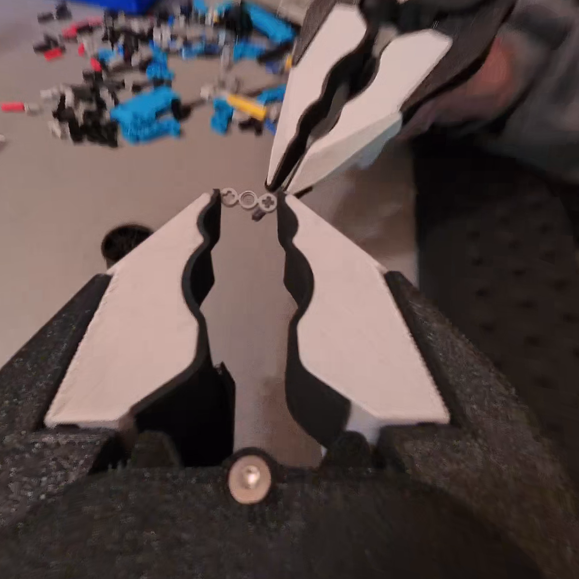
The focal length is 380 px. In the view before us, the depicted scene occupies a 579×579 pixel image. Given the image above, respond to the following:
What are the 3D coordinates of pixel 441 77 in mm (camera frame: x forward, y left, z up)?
(164, -67, 96)

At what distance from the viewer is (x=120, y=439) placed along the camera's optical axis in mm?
64

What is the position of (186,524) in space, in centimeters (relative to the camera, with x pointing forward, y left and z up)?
(5.1, 1.3, -2.8)

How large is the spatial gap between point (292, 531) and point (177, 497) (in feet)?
0.049

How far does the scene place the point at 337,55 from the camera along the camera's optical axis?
0.582 feet

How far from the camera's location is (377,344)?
8.1cm

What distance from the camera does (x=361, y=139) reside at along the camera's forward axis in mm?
171

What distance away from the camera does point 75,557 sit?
1.88 inches

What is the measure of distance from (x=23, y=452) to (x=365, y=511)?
5.0 cm

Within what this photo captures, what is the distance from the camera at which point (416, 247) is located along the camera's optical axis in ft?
0.866

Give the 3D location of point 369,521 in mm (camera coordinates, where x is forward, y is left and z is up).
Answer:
(54, -9, -28)

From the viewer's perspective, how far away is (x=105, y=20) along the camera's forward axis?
0.344 meters

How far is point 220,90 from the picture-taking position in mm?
317

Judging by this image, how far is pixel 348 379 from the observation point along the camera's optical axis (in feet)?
0.242
